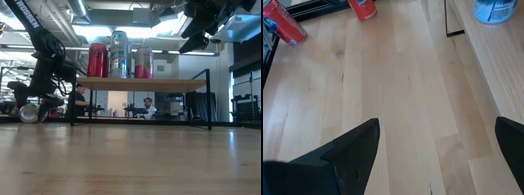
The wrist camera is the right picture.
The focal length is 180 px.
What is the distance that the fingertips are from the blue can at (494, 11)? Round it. about 8 inches
